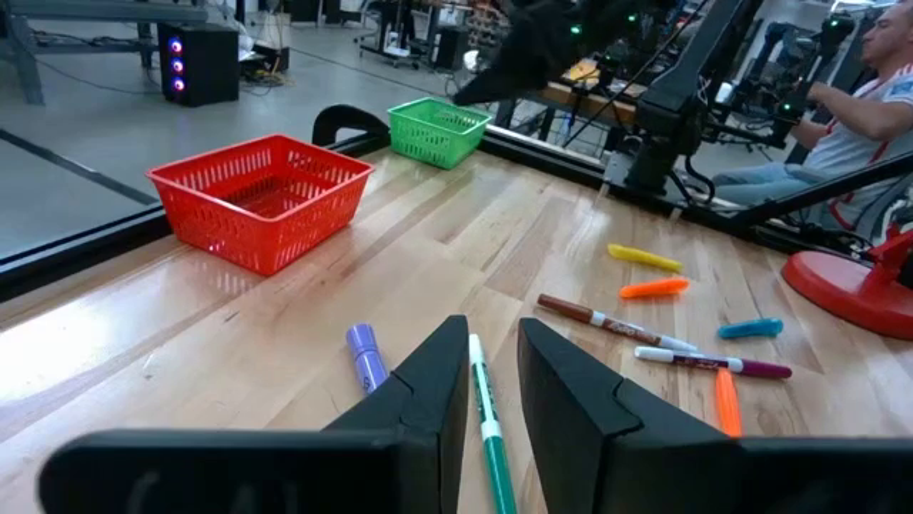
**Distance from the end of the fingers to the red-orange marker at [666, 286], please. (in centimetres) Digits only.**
40.8

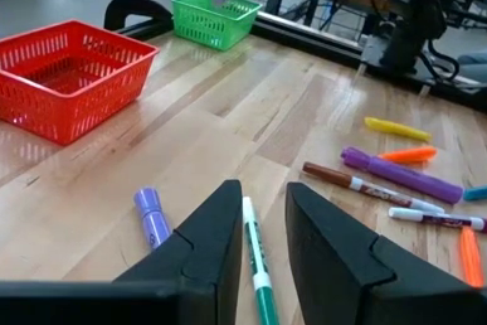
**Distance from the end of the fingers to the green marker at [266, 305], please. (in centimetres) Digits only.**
16.0

